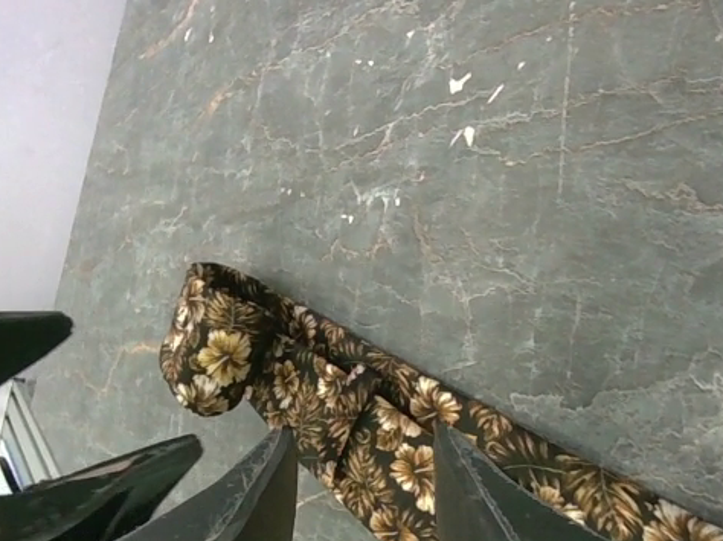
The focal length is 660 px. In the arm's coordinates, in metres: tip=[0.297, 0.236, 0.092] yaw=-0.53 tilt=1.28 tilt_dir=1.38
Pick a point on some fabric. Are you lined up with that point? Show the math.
Fabric: pixel (258, 351)
Spot straight below the gripper: (555, 463)
Offset right in the picture ≈ -0.144 m
Offset up in the picture ≈ 0.060 m
Picture right, in the arm's axes = (cos(yaw), sin(yaw)) = (cos(-0.53), sin(-0.53)) = (0.863, -0.506)
Picture up, in the arm's axes = (-sin(yaw), cos(yaw)) = (0.506, 0.863)
Move = offset right × picture right + offset up × picture up = -0.144 × (0.863, -0.506) + 0.060 × (0.506, 0.863) = (-0.094, 0.125) m
New position = tip + move = (0.297, 0.236) + (-0.094, 0.125) = (0.203, 0.361) m
Distance to move = √((-0.094)² + 0.125²) = 0.156 m
Lined up (within 0.02 m)? 0.156 ≥ 0.02, so no
